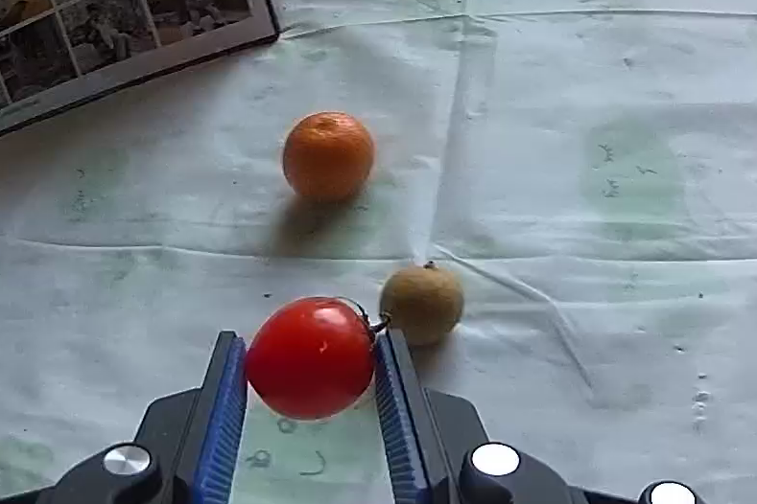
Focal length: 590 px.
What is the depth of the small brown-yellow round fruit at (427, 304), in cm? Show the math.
Actual span ≈ 2.6 cm
Edges: (396, 272), (451, 330)
Span in the image = √((451 - 396)² + (330 - 272)²) = 80 px
Depth = focal length × actual span / span in the image = 590 × 2.6 / 80 = 19.2 cm
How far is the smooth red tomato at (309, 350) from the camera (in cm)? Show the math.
Actual span ≈ 2.6 cm
Edges: (309, 298), (309, 419)
Span in the image = 419 - 298 = 121 px
Depth = focal length × actual span / span in the image = 590 × 2.6 / 121 = 12.7 cm
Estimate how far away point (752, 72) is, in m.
0.237
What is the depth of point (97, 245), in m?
0.280
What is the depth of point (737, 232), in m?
0.180
